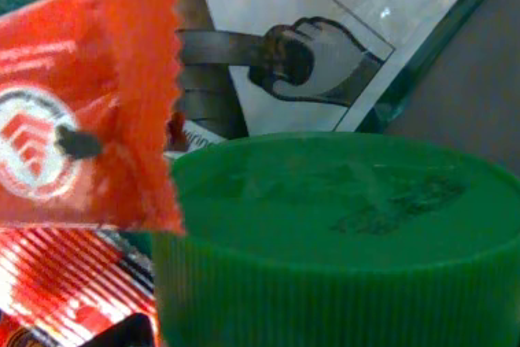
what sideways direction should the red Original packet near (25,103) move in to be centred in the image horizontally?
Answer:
right
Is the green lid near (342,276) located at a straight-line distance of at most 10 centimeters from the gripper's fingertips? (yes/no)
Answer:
yes
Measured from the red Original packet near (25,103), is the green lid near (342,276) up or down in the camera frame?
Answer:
down
